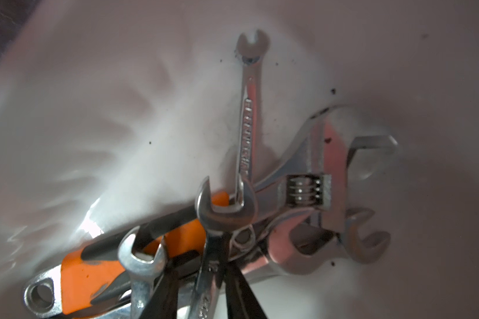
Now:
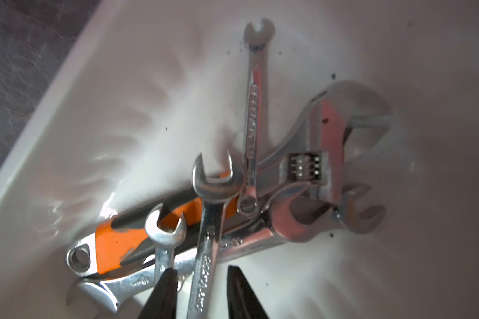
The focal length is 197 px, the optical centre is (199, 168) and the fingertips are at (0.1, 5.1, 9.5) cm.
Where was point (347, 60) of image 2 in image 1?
[348, 75]
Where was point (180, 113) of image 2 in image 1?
[166, 126]
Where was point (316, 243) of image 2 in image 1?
[316, 273]
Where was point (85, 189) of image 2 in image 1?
[50, 214]
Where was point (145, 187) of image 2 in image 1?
[124, 208]
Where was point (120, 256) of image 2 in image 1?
[91, 293]
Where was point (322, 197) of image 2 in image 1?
[324, 224]
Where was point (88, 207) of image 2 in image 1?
[53, 233]
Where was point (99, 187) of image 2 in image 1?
[68, 209]
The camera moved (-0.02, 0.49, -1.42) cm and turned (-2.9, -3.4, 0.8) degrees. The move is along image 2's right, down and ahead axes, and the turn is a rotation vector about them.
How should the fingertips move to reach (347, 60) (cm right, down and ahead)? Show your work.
In image 1: (348, 75)
Lens distortion: small
With the camera's turn undone = (348, 75) rotated by (2.9, 3.4, -0.8) degrees = (370, 55)
Parallax in x = 370 - 347 = 23 px
Pixels from centre = 370 - 199 = 171 px
Depth = (focal length × move right - pixels from centre × move ahead) / parallax = (197 × (-0.02) - 171 × (-1.42)) / 23 = (-3.94 - (-242.82)) / 23 = 238.88 / 23 = 10.4 cm
Right of the camera ≈ 7.9 cm
Down from the camera ≈ -5.4 cm
Offset = (right, down, depth) - fingertips = (7.9, -5.4, 10.4) - (0.1, 5.1, 9.5) = (7.8, -10.5, 0.9) cm
Between the fingers? no
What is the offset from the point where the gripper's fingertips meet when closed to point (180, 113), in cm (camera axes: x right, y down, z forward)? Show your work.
In image 1: (166, 126)
Lens distortion: small
With the camera's turn undone = (166, 126) rotated by (2.9, 3.4, -0.8) degrees = (177, 116)
Parallax in x = 177 - 180 = -3 px, too small to triangulate
Depth by eye ≈ 12.0 cm
Right of the camera ≈ -1.2 cm
Down from the camera ≈ -3.2 cm
Offset = (right, down, depth) - fingertips = (-1.2, -3.2, 12.0) - (0.1, 5.1, 9.5) = (-1.3, -8.3, 2.5) cm
Between the fingers? no
